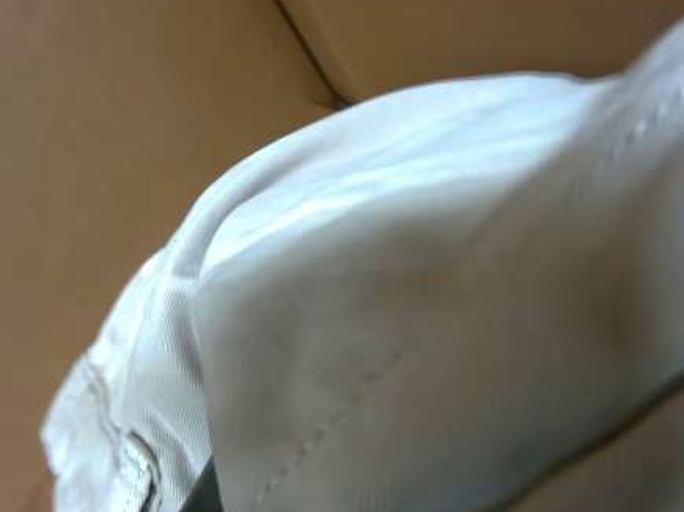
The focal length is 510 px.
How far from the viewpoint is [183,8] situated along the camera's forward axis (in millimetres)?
414

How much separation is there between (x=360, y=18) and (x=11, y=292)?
0.358 m

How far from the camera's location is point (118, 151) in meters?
0.418

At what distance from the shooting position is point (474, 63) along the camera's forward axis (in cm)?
37.4

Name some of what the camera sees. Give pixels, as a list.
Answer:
- pale beige cotton shorts (428, 297)

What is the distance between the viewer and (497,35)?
336 mm

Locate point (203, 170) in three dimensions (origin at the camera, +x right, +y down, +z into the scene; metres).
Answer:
(-0.136, -0.084, 0.494)

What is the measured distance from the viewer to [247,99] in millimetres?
496

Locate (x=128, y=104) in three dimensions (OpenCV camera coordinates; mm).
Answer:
(-175, -124, 407)

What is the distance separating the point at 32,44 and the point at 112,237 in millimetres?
171

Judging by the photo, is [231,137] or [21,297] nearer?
[21,297]

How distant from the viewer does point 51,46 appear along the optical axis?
34.8 centimetres

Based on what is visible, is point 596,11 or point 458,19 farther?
point 458,19

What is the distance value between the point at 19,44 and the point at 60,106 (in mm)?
48

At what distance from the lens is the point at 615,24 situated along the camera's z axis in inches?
11.10

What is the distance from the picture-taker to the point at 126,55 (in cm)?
39.1

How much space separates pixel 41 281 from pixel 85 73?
0.581 feet

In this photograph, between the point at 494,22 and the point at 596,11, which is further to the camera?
the point at 494,22
